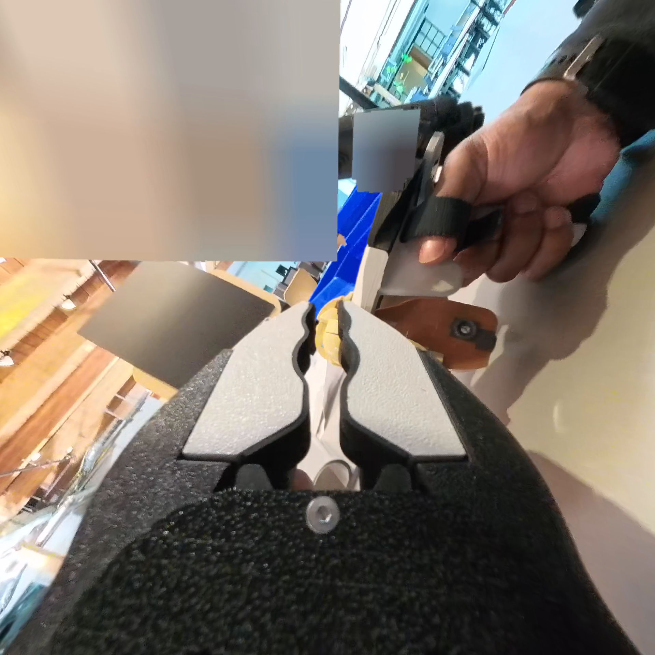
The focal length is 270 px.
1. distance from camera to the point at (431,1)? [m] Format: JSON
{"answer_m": 4.813}
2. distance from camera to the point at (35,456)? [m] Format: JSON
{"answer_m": 4.648}
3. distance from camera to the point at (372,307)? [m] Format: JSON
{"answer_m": 0.168}
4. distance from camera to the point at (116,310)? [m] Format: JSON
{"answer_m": 0.716}
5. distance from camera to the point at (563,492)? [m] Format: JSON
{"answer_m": 0.120}
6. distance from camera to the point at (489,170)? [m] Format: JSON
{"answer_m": 0.158}
